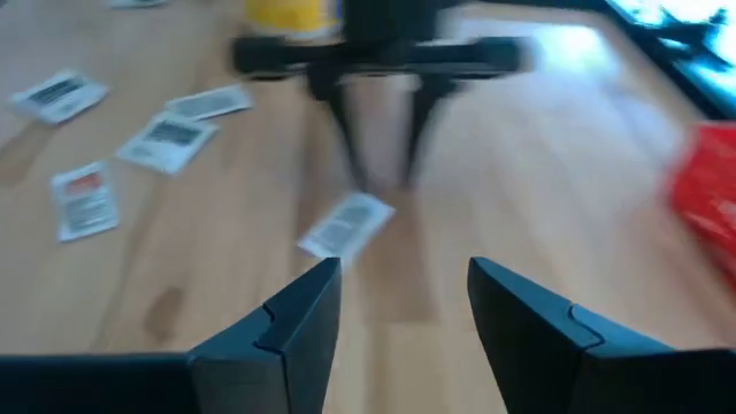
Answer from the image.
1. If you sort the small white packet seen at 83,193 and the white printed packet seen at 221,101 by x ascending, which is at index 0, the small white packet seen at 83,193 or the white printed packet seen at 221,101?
the small white packet
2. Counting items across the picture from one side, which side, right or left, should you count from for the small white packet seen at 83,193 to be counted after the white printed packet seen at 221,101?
right
